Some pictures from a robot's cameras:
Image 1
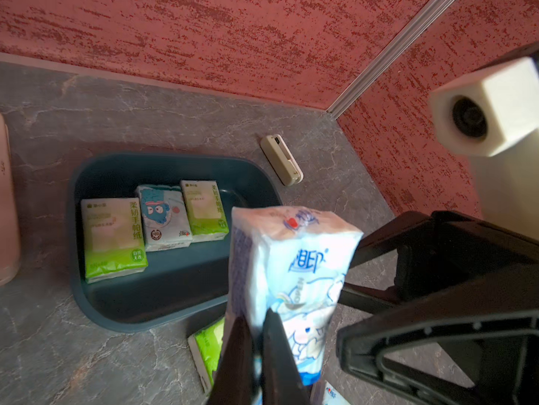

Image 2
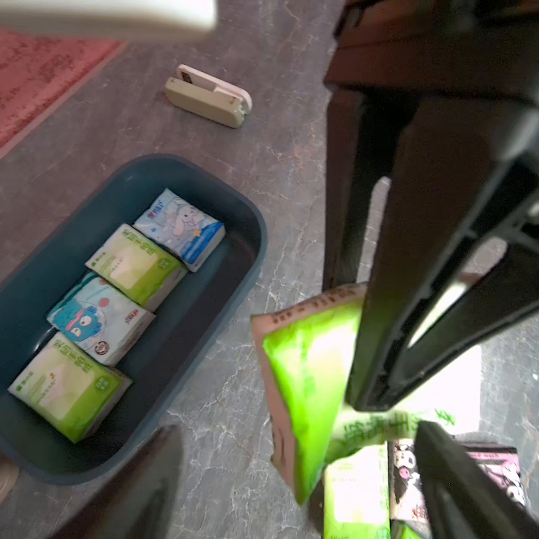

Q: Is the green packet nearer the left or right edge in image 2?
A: Left
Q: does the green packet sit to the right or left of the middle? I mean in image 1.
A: Left
